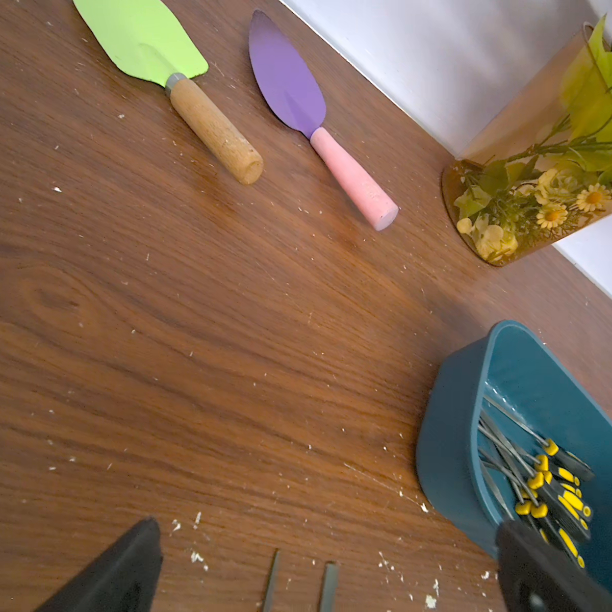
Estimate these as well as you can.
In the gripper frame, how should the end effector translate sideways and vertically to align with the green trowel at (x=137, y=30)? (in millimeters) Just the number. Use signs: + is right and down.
(-136, -159)
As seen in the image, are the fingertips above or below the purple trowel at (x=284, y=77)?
Below.
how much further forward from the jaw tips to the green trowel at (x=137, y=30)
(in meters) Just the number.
0.26
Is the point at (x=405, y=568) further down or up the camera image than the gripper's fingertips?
Down.
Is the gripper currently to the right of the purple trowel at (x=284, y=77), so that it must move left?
Yes.
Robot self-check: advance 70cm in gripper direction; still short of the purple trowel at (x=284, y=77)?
No.
